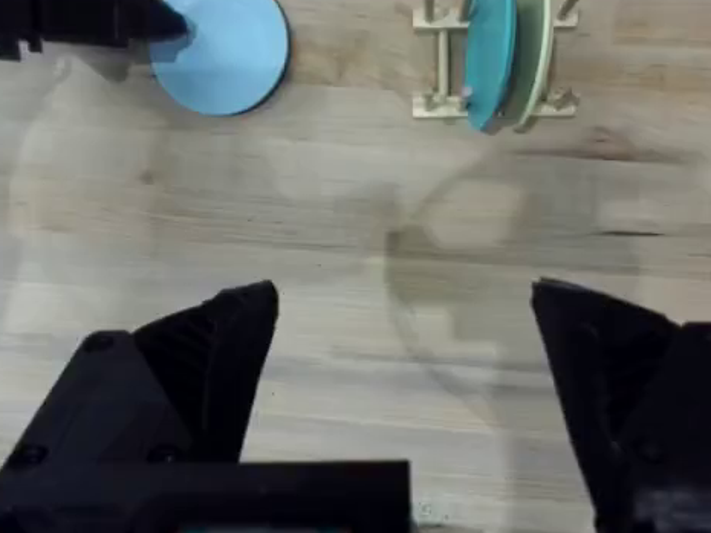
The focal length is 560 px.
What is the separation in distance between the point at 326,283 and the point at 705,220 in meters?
0.313

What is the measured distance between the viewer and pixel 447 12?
42.5cm

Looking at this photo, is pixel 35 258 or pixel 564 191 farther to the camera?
pixel 35 258

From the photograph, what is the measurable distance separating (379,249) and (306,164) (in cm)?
9.4

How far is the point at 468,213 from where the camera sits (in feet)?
1.485

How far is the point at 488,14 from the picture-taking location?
36.9 centimetres

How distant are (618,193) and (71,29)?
41.4cm

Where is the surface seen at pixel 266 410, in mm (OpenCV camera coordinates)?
(-76, 125, 496)

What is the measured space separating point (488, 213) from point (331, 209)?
0.130 meters

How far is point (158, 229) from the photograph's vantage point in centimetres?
49.2

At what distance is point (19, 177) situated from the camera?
1.655 ft

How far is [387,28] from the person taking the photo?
446 millimetres

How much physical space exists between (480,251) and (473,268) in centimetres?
1.5

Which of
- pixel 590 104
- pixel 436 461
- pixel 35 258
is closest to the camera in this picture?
pixel 590 104

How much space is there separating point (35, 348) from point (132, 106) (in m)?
0.231

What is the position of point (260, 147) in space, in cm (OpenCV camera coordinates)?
(-7.8, -9.9, 47.1)

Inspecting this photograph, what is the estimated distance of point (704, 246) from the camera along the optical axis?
1.405 ft

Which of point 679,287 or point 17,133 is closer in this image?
point 679,287

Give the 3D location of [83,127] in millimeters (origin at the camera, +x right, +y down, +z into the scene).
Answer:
(-229, -118, 491)

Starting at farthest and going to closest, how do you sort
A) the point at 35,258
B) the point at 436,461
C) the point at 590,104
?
1. the point at 35,258
2. the point at 436,461
3. the point at 590,104

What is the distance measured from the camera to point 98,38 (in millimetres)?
391

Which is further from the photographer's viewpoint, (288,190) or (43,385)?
(43,385)

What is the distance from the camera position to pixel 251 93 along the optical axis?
0.460 meters
